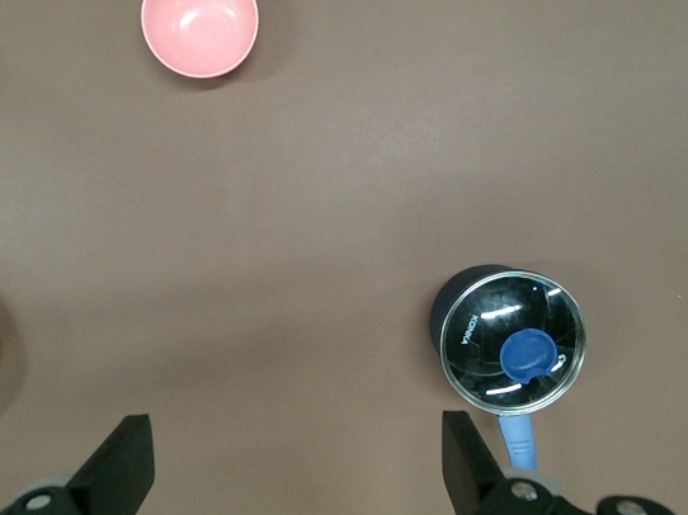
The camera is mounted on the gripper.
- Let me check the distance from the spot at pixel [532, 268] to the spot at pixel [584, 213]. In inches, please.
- 3.9 inches
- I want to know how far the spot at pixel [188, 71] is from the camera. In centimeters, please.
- 59.1 centimeters
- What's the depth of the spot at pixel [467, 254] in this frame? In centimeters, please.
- 65.6 centimeters
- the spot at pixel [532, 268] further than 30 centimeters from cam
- yes
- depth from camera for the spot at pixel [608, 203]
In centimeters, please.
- 65.3 centimeters
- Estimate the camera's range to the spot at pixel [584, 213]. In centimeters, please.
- 65.4 centimeters
